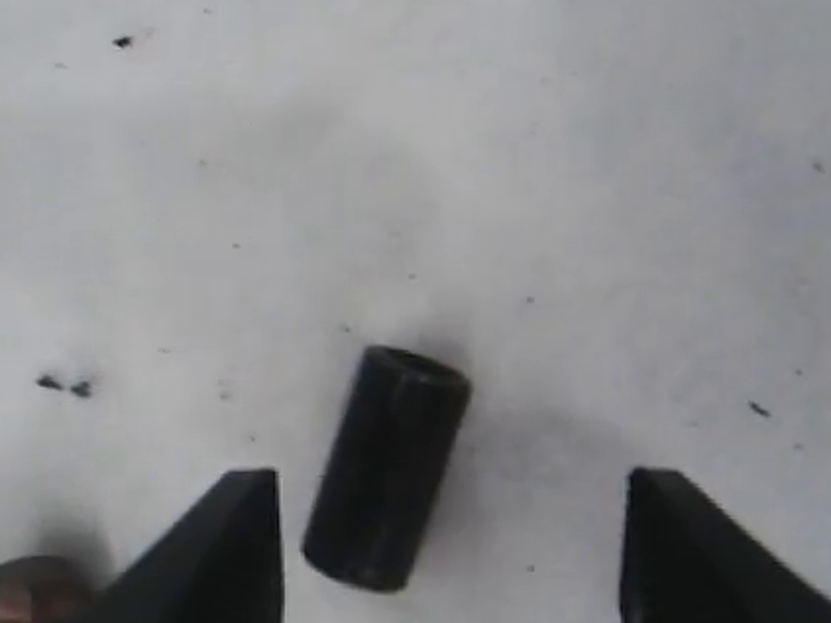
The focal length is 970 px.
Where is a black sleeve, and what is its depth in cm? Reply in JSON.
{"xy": [386, 468], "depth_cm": 14.4}
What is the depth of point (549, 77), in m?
0.15
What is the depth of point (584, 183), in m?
0.15
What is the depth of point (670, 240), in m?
0.15
